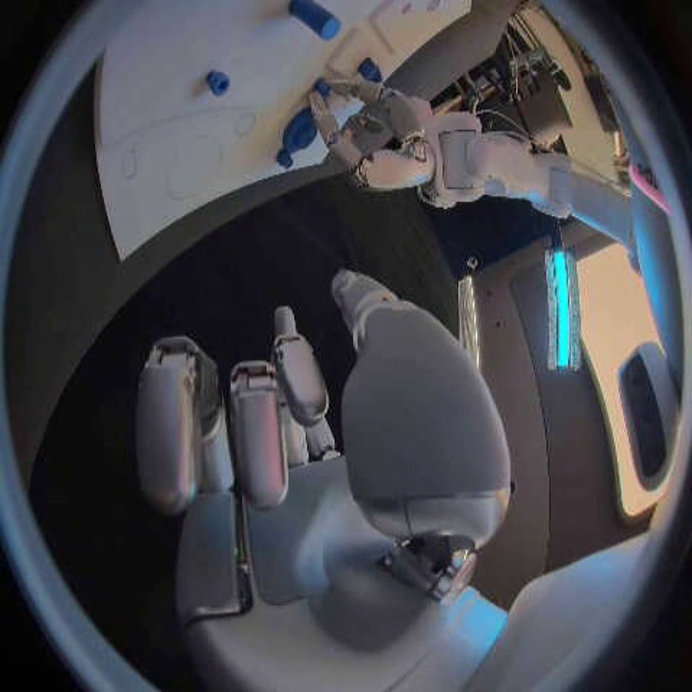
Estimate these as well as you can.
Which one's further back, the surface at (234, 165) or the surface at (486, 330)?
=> the surface at (486, 330)
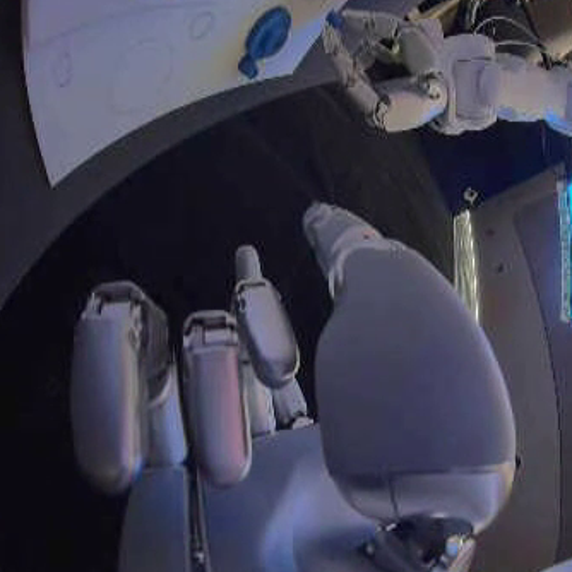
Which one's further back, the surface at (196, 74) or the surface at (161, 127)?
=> the surface at (161, 127)
